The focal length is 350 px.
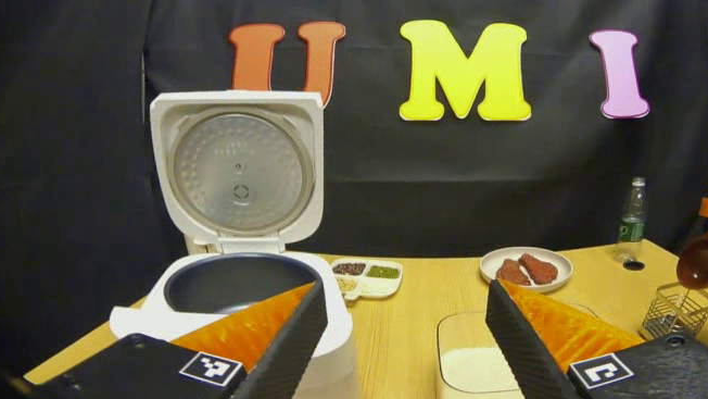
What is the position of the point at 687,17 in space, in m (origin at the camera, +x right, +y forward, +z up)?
(0.981, 0.520, 0.566)

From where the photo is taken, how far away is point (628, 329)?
1.271 ft

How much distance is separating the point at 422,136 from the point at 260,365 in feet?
2.57

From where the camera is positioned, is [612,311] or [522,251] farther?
[522,251]

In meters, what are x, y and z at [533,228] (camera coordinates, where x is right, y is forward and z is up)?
(0.463, 0.824, -0.104)

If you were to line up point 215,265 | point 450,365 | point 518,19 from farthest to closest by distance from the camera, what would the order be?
point 518,19, point 215,265, point 450,365

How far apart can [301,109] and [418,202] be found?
505mm

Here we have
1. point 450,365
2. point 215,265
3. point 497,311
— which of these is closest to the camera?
point 497,311

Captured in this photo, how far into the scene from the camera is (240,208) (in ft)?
1.57

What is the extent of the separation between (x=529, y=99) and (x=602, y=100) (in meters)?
0.21

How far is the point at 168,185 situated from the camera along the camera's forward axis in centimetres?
43.1

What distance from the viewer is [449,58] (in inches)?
29.85

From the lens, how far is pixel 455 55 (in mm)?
753

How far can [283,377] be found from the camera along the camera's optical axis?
0.333ft

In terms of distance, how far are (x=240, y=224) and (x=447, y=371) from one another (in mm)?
353

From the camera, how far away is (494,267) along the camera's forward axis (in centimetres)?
67.2

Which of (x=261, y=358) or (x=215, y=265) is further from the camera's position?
(x=215, y=265)

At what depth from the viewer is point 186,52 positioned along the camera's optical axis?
0.81 metres

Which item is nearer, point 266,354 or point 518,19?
point 266,354

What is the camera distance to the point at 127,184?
2.654 feet

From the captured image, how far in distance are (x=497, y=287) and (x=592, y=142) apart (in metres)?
0.82

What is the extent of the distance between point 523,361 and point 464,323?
42.7cm

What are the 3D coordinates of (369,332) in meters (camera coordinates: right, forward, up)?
(0.015, 0.518, -0.241)
